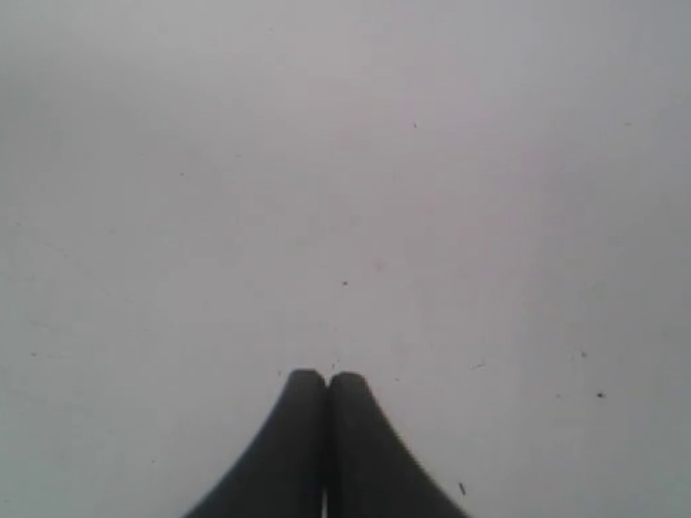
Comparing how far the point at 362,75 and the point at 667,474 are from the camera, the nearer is the point at 667,474.
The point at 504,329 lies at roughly 0.309 meters from the camera.
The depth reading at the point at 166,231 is 0.315 meters.
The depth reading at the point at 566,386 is 0.301 meters.
